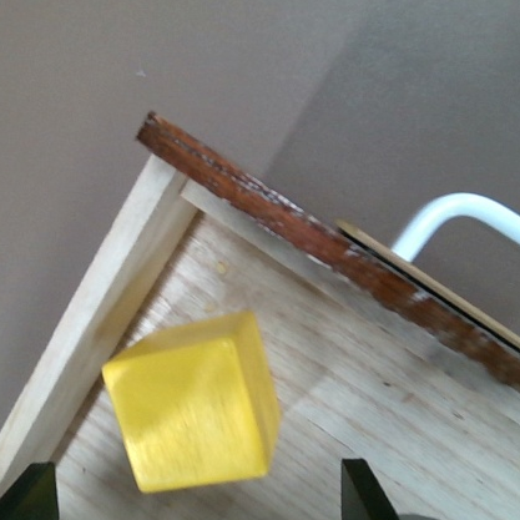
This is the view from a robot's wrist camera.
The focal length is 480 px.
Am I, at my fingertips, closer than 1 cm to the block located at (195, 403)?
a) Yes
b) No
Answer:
b)
